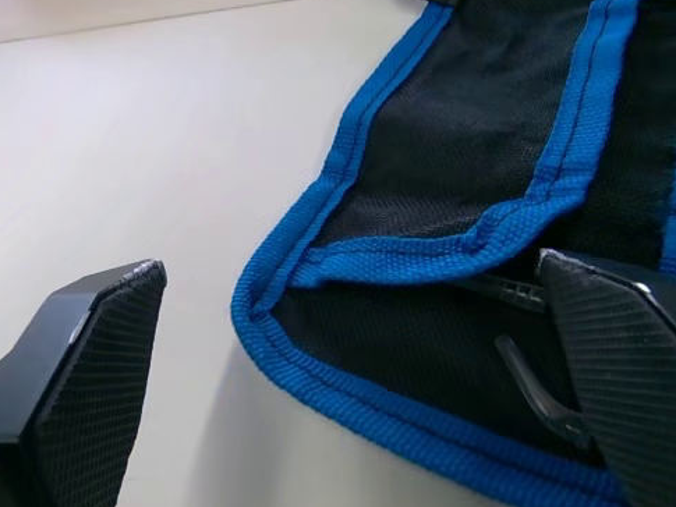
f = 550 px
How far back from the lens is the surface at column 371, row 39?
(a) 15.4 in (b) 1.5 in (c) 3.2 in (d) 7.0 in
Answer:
(d) 7.0 in
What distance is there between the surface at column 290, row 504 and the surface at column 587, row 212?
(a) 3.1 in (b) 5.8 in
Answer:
(a) 3.1 in
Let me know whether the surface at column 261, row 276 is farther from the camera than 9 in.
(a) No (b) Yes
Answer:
(a) No
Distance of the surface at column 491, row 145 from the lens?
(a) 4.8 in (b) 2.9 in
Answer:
(a) 4.8 in
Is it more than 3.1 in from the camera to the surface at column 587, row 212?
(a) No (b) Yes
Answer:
(b) Yes
